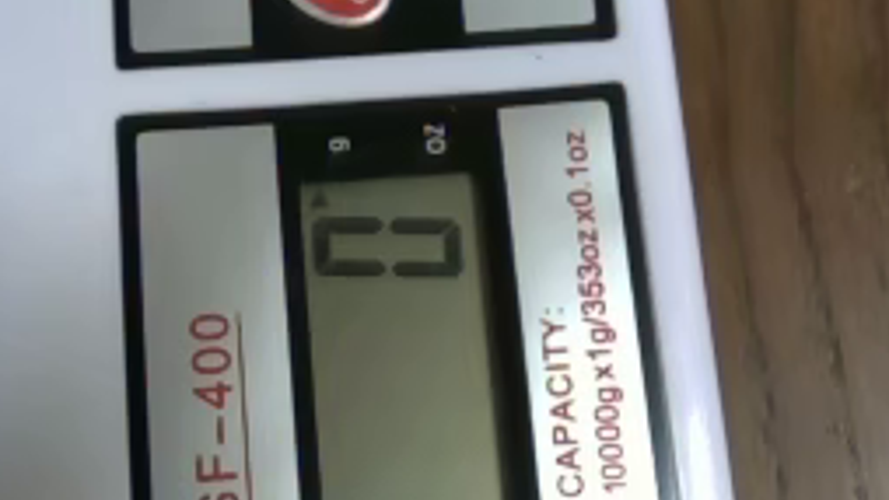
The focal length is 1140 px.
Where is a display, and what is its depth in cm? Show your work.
Pixel: (390, 229)
Endpoints: (317, 426), (495, 412)
Apparent span = sqrt((495 - 317)^2 + (426 - 412)^2) = 179 px
True span: about 1.9 cm
Distance = focal length * true span / apparent span = 1140 * 1.9 / 179 = 12.1 cm
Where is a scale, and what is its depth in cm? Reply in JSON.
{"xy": [173, 424], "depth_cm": 12.0}
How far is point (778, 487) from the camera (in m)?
0.132
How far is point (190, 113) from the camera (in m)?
0.127
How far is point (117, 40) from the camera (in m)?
0.129
